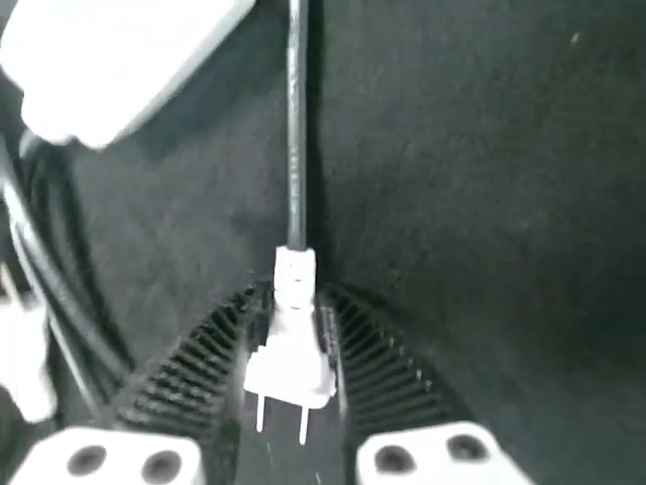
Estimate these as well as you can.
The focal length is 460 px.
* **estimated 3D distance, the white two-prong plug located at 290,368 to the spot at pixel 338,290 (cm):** 2.5
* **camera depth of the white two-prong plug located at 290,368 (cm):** 12.4
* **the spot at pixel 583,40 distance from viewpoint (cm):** 9.8
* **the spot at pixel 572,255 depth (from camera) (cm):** 11.3
